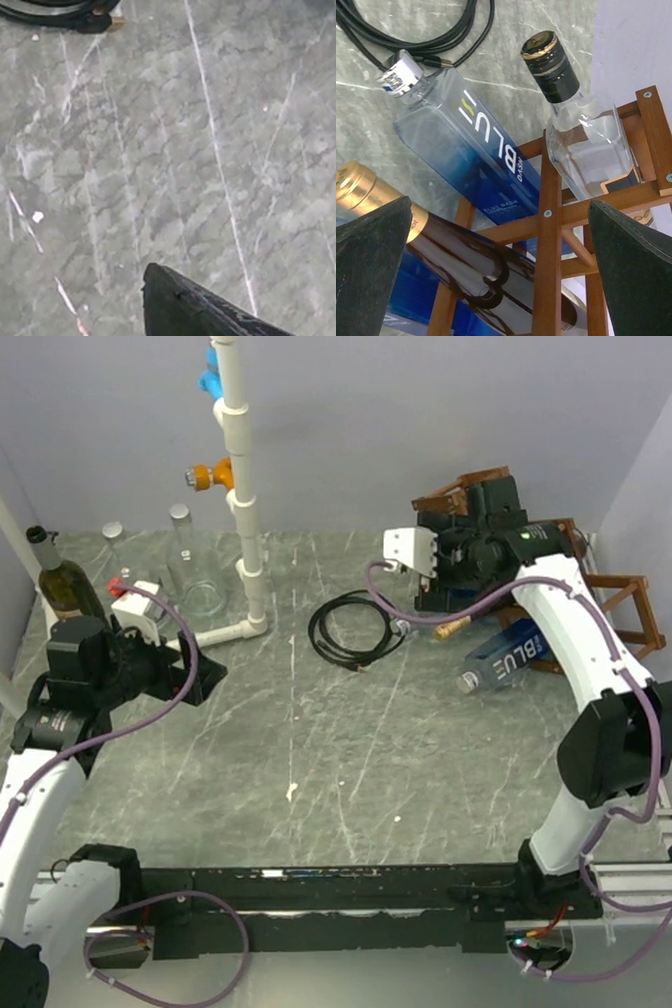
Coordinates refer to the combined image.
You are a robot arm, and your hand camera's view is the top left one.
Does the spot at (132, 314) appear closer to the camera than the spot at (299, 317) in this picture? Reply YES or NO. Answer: YES
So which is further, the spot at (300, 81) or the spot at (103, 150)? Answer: the spot at (300, 81)
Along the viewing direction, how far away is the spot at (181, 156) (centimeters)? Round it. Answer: 45 cm
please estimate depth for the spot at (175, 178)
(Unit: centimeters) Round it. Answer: 45 cm
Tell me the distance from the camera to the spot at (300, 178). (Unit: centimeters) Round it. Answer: 50 cm
